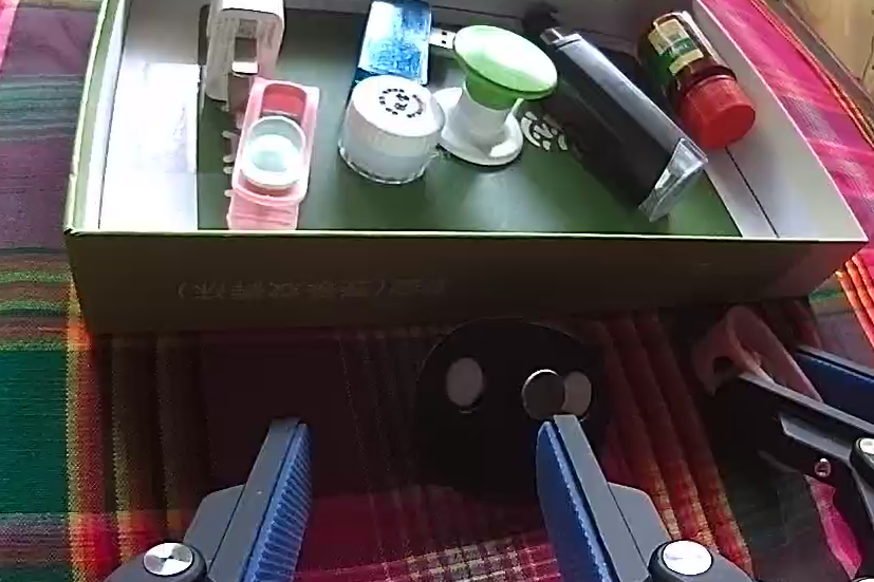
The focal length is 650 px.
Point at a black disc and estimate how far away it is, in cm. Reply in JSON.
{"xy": [507, 394], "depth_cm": 13.3}
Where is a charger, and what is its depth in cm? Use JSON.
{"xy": [243, 14], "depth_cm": 16.0}
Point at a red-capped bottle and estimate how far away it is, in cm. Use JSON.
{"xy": [698, 67], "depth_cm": 23.5}
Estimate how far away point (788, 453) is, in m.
0.144
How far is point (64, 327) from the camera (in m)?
0.131
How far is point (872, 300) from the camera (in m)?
0.234
